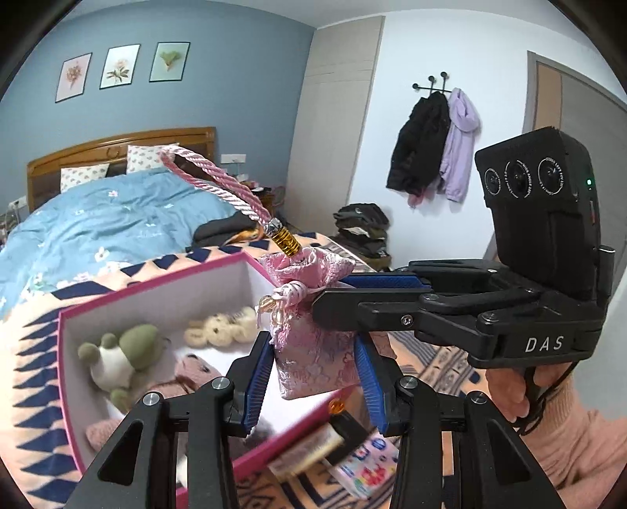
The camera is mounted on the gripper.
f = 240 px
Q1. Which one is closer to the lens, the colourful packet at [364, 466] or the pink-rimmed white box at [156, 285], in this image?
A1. colourful packet

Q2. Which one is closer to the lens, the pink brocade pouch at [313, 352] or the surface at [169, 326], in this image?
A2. pink brocade pouch at [313, 352]

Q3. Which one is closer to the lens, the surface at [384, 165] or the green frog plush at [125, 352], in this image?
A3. green frog plush at [125, 352]

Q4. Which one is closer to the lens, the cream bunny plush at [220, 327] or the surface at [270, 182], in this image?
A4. cream bunny plush at [220, 327]

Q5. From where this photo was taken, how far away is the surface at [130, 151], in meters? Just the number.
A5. 1.225

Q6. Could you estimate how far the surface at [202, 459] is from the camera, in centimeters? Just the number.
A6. 4.4

